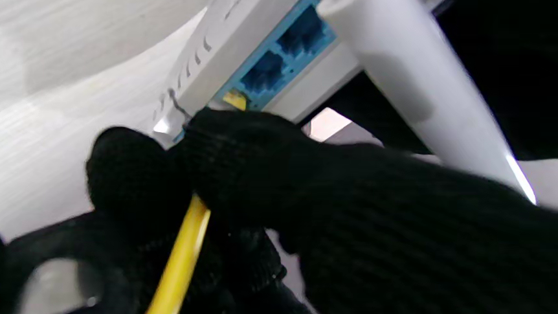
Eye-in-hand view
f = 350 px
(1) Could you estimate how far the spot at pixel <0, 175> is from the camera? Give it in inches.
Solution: about 7.0 inches
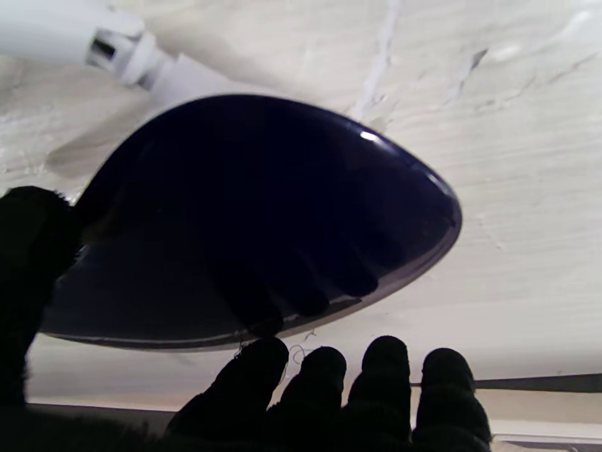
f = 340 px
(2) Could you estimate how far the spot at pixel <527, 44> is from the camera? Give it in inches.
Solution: about 3.6 inches
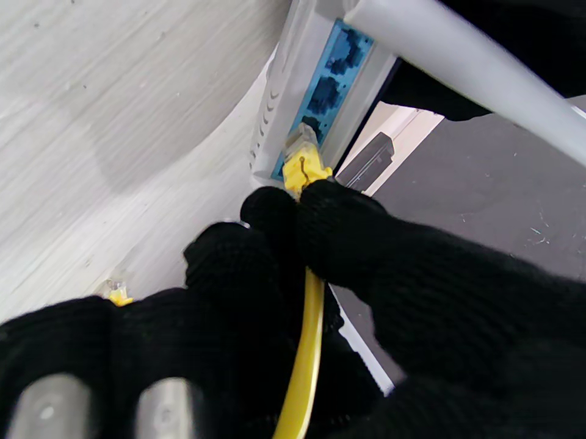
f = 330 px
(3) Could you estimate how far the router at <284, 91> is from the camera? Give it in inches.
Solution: about 4.9 inches
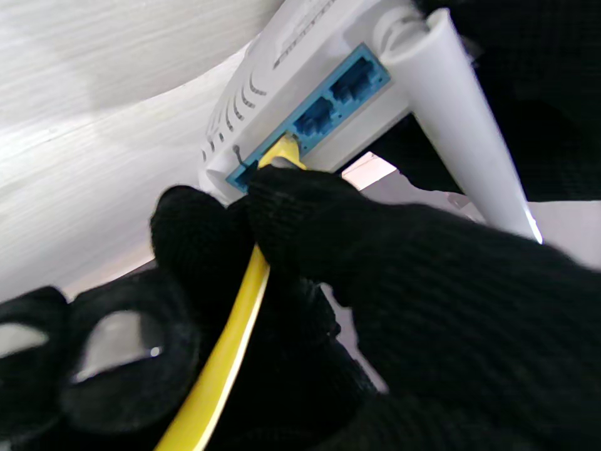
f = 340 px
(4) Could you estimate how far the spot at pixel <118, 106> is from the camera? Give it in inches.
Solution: about 6.7 inches
